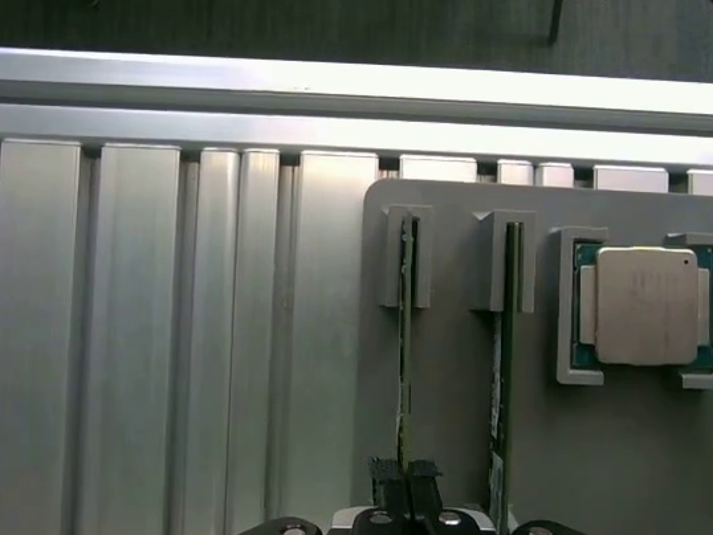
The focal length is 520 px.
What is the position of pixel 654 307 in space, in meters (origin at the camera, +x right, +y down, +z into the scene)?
(0.109, 0.015, 0.186)

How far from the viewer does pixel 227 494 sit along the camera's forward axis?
202 mm

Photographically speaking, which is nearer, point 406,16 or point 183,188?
point 183,188

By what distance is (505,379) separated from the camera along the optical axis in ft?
0.592

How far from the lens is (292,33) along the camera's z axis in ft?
3.539

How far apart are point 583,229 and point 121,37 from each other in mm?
1140

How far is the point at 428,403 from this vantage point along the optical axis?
0.197m

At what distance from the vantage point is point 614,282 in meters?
0.186

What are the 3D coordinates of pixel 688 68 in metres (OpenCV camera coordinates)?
(0.710, -0.427, 1.087)

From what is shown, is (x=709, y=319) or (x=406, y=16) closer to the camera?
(x=709, y=319)

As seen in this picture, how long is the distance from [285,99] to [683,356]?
0.182 meters

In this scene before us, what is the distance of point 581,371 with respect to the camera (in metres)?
0.188

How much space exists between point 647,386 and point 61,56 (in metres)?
0.266

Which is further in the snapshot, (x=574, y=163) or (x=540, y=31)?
(x=540, y=31)

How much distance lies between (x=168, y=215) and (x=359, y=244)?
3.00 inches

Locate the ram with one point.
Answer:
(406,342)

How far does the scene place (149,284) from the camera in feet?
0.682

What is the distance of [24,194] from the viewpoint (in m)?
0.210
